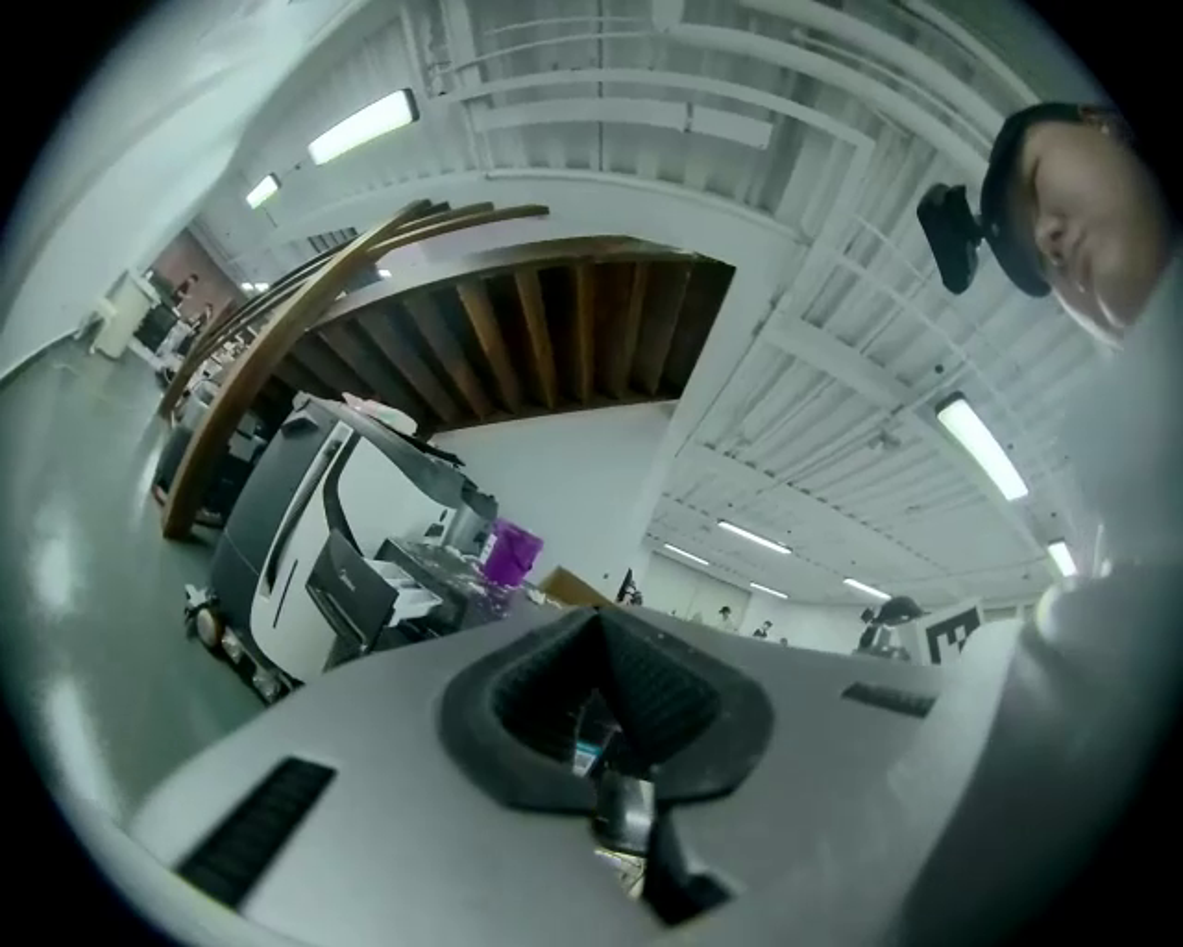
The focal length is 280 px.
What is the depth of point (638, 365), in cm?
198.6
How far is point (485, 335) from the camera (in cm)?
141.1
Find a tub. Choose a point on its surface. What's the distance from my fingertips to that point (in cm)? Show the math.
Where the fingertips would meet: at (612, 597), depth: about 11.0 cm
Tub: at (512, 550), depth: about 73.5 cm
Forward = object depth - fingertip depth = 73.5 - 11.0 = 62.5 cm
Right of the fingertips: about -22.9 cm
Down from the fingertips: about 16.9 cm
Straight-line distance = sqrt(forward^2 + right^2 + down^2) = sqrt(62.5^2 + (-22.9)^2 + 16.9^2) = 68.7 cm
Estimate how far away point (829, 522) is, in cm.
285.0
